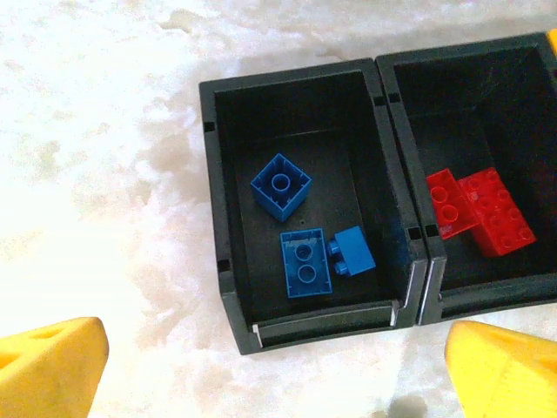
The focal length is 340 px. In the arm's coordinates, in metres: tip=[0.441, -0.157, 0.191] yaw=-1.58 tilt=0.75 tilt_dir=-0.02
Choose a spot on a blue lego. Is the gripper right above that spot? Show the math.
Blue lego: pixel (281, 185)
Going straight down, the gripper lands at: (271, 323)
Offset right in the image ≈ 0.006 m
Offset up in the image ≈ 0.099 m
Image right, in the arm's axes = (cos(yaw), sin(yaw)) = (cos(-1.58), sin(-1.58)) = (-0.009, -1.000)
Image up, in the arm's axes = (-sin(yaw), cos(yaw)) = (1.000, -0.009)
Move = offset right × image right + offset up × image up = 0.006 × (-0.009, -1.000) + 0.099 × (1.000, -0.009) = (0.099, -0.007) m
Target = tip + move = (0.441, -0.157) + (0.099, -0.007) = (0.540, -0.164) m
Distance to move = √(0.099² + (-0.007)²) = 0.099 m
Lined up (within 0.02 m)? 0.099 ≥ 0.02, so no
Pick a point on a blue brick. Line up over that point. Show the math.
Blue brick: pixel (346, 247)
Going straight down, the gripper lands at: (271, 323)
Offset right in the image ≈ 0.053 m
Offset up in the image ≈ 0.051 m
Image right, in the arm's axes = (cos(yaw), sin(yaw)) = (cos(-1.58), sin(-1.58)) = (-0.009, -1.000)
Image up, in the arm's axes = (-sin(yaw), cos(yaw)) = (1.000, -0.009)
Move = offset right × image right + offset up × image up = 0.053 × (-0.009, -1.000) + 0.051 × (1.000, -0.009) = (0.051, -0.053) m
Target = tip + move = (0.441, -0.157) + (0.051, -0.053) = (0.492, -0.210) m
Distance to move = √(0.051² + (-0.053)²) = 0.074 m
Already lined up (within 0.02 m)? 0.074 ≥ 0.02, so no
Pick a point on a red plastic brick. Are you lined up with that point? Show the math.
Red plastic brick: pixel (501, 232)
Going straight down, the gripper lands at: (271, 323)
Offset right in the image ≈ 0.172 m
Offset up in the image ≈ 0.066 m
Image right, in the arm's axes = (cos(yaw), sin(yaw)) = (cos(-1.58), sin(-1.58)) = (-0.009, -1.000)
Image up, in the arm's axes = (-sin(yaw), cos(yaw)) = (1.000, -0.009)
Move = offset right × image right + offset up × image up = 0.172 × (-0.009, -1.000) + 0.066 × (1.000, -0.009) = (0.064, -0.173) m
Target = tip + move = (0.441, -0.157) + (0.064, -0.173) = (0.505, -0.330) m
Distance to move = √(0.064² + (-0.173)²) = 0.184 m
Lined up (within 0.02 m)? 0.184 ≥ 0.02, so no
